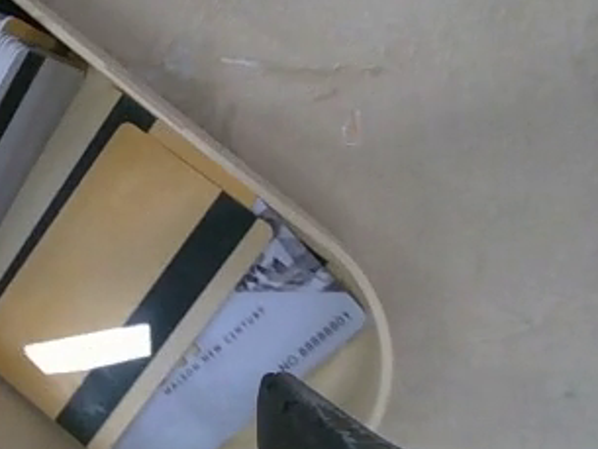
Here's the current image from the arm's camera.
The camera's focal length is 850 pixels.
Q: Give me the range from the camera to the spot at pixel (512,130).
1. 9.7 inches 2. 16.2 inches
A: 1. 9.7 inches
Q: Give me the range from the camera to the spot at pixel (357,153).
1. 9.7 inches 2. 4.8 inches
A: 1. 9.7 inches
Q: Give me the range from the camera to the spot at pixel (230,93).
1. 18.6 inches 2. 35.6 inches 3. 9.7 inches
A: 3. 9.7 inches
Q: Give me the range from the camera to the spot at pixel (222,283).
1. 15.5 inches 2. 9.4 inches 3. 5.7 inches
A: 2. 9.4 inches
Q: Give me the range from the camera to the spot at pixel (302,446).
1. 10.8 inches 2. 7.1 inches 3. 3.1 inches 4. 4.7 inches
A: 4. 4.7 inches
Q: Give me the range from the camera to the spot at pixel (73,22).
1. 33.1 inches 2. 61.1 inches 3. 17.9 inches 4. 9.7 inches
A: 4. 9.7 inches
